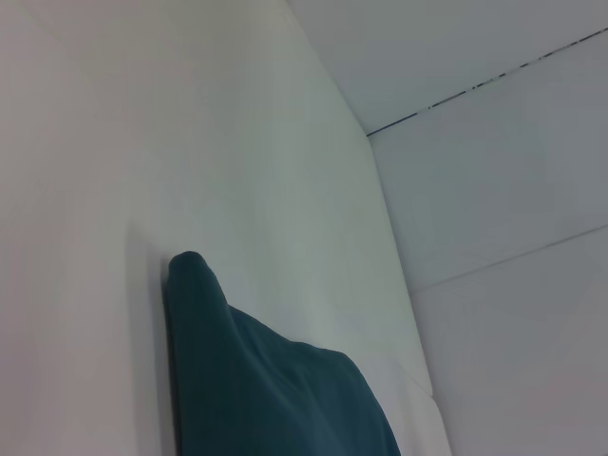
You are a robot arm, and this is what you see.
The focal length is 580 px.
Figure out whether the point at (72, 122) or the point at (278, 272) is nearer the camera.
the point at (72, 122)
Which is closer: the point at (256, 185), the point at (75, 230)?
the point at (75, 230)
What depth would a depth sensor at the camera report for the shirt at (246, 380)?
31.5 cm
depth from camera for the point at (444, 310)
99.8 cm
